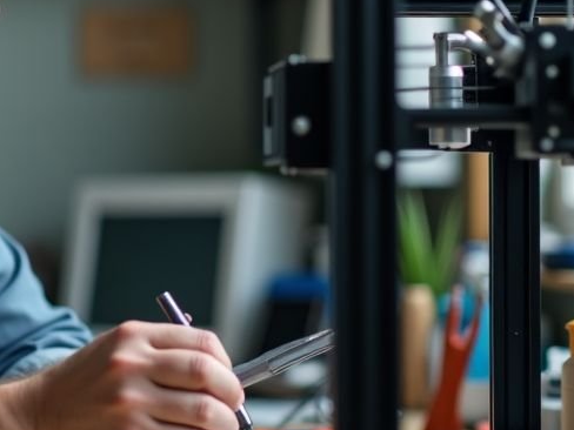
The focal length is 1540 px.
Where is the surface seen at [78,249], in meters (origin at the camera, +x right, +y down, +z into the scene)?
(-0.38, 0.07, 2.84)

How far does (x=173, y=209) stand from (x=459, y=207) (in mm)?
512

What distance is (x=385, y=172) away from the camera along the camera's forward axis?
0.96 meters

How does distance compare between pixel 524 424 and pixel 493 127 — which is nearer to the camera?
pixel 493 127

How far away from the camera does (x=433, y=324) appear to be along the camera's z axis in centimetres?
235

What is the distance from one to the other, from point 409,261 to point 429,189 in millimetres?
458

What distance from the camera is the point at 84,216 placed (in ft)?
9.39

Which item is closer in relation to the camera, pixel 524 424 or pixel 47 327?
pixel 524 424

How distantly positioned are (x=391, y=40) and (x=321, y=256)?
1934 millimetres

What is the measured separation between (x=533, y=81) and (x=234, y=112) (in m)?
2.25

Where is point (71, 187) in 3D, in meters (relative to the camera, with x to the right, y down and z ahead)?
(-0.45, -0.06, 3.19)

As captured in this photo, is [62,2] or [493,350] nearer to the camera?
[493,350]

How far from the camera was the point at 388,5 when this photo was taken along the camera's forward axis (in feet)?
3.13

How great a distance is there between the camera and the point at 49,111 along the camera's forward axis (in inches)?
125

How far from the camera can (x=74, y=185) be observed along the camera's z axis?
126 inches

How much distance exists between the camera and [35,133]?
10.4ft

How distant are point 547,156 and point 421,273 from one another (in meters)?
1.48

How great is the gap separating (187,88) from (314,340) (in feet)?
6.59

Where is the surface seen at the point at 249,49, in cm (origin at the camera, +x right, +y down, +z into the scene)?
(-8, -35, 323)

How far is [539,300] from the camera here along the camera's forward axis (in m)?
1.25

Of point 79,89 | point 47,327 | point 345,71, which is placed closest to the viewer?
point 345,71

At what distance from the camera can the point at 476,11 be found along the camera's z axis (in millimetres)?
1087

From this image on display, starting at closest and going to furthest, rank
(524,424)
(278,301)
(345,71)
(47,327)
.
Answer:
(345,71) → (524,424) → (47,327) → (278,301)
